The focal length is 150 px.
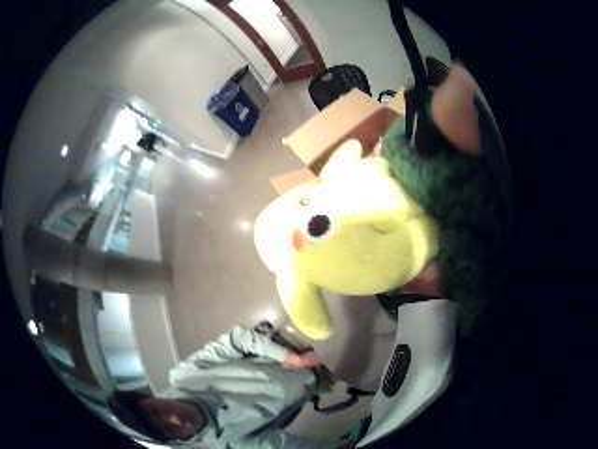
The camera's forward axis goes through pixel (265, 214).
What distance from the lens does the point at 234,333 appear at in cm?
50.6

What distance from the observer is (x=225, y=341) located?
471 millimetres

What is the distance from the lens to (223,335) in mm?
509
